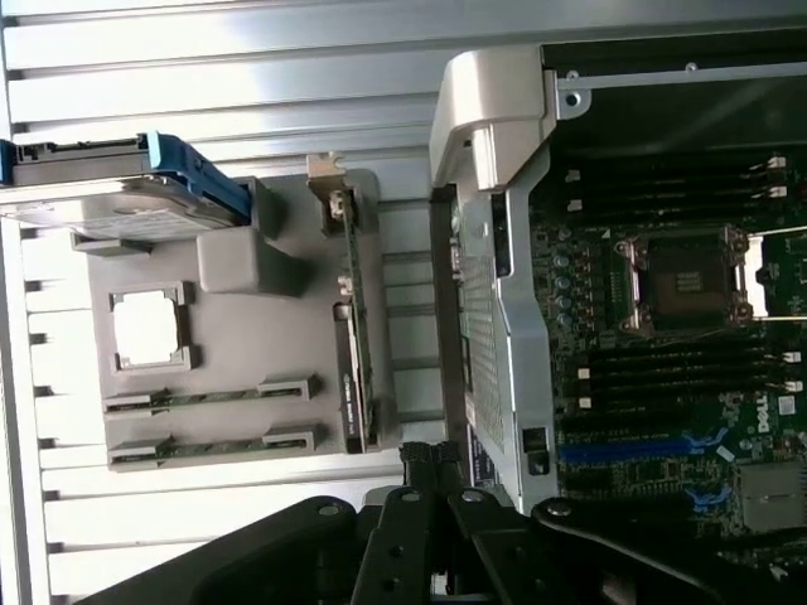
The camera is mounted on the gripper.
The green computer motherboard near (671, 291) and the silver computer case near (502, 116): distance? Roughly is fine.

Around 224 mm.

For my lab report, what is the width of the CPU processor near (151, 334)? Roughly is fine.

Around 51 mm.

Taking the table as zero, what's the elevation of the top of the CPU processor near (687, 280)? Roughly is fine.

Around 18 mm.

